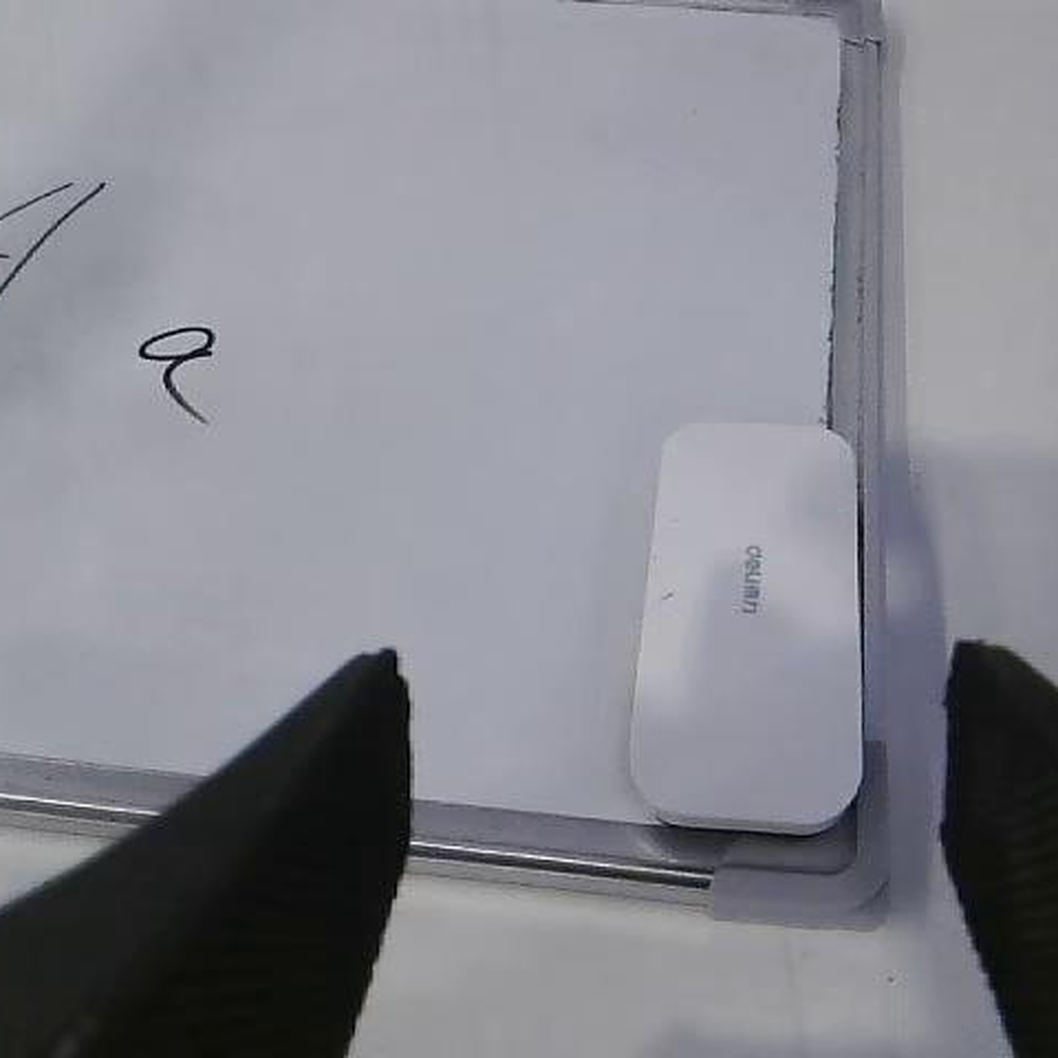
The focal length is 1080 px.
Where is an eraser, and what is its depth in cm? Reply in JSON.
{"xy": [750, 629], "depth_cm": 30.3}
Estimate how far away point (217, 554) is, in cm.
35.5
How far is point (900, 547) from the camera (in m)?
0.37
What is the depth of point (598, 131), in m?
0.49
